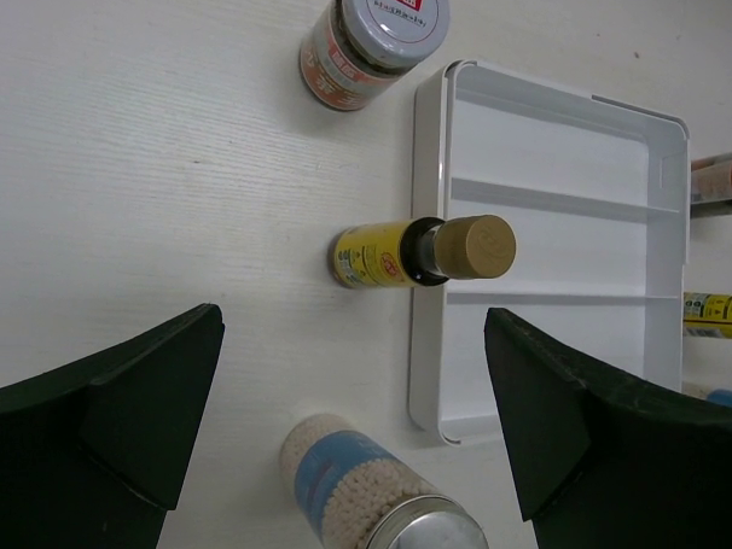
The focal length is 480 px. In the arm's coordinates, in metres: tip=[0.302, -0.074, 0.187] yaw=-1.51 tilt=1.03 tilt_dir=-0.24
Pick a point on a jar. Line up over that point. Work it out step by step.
Jar: pixel (385, 21)
Going straight down, the gripper lands at: (242, 306)
Gap right in the image ~ 0.051 m
Gap up in the image ~ 0.151 m
Image right, in the arm's axes = (cos(yaw), sin(yaw)) = (cos(-1.51), sin(-1.51)) = (0.061, -0.998)
Image up, in the arm's axes = (-sin(yaw), cos(yaw)) = (0.998, 0.061)
Move = gap right * image right + gap up * image up = 0.051 * (0.061, -0.998) + 0.151 * (0.998, 0.061) = (0.154, -0.042) m
Target = tip + move = (0.302, -0.074) + (0.154, -0.042) = (0.456, -0.116) m
Length of the move = sqrt(0.154**2 + (-0.042)**2) = 0.160 m
Lined up to begin with (within 0.02 m)? 0.160 >= 0.02, so no
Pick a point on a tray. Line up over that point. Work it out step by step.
Tray: pixel (585, 171)
Going straight down, the gripper lands at: (242, 306)
Gap right in the image ~ 0.300 m
Gap up in the image ~ 0.120 m
Image right, in the arm's axes = (cos(yaw), sin(yaw)) = (cos(-1.51), sin(-1.51)) = (0.061, -0.998)
Image up, in the arm's axes = (-sin(yaw), cos(yaw)) = (0.998, 0.061)
Move = gap right * image right + gap up * image up = 0.300 * (0.061, -0.998) + 0.120 * (0.998, 0.061) = (0.138, -0.292) m
Target = tip + move = (0.302, -0.074) + (0.138, -0.292) = (0.440, -0.366) m
Length of the move = sqrt(0.138**2 + (-0.292)**2) = 0.323 m
Lined up to begin with (within 0.02 m)? 0.323 >= 0.02, so no
